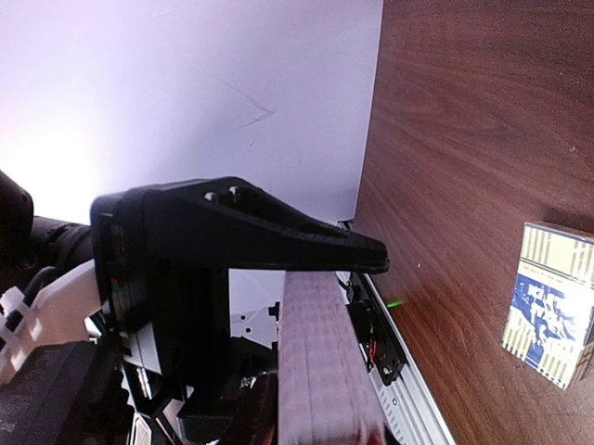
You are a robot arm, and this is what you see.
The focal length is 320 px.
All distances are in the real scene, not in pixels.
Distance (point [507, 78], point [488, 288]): 168 mm
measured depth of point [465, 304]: 252 mm
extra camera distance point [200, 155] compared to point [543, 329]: 357 mm
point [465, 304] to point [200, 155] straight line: 446 mm
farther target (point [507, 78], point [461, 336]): Point [461, 336]
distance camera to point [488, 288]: 224 mm
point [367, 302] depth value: 450 mm
